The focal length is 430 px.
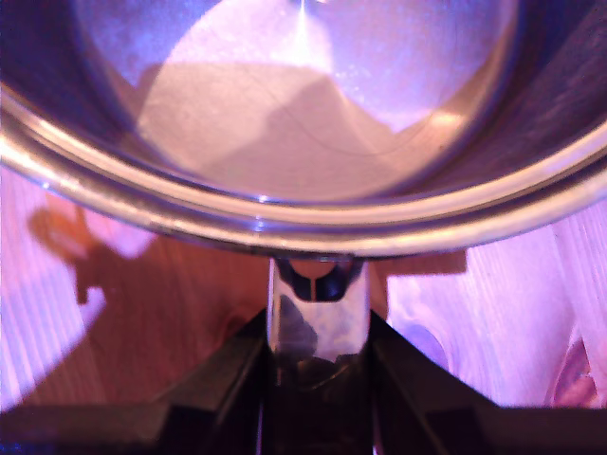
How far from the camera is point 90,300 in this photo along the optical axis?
198mm

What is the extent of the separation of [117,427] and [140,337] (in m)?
0.157

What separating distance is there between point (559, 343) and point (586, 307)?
23 millimetres

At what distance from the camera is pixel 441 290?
21.6 cm

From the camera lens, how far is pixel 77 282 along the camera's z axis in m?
0.198

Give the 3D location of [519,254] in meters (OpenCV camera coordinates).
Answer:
(0.106, 0.014, 0.219)

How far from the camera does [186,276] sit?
202 mm

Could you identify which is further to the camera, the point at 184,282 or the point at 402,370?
the point at 184,282

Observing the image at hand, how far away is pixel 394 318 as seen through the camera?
0.702 ft

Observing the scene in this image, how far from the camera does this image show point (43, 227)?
0.649 ft

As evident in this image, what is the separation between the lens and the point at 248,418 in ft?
0.306

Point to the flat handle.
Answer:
(318, 314)

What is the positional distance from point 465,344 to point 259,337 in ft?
0.477

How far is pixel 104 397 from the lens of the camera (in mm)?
198

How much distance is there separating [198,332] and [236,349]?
10.9 centimetres

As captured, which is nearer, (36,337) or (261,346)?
(261,346)

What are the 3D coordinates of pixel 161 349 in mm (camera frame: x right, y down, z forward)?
(-68, 56, 200)
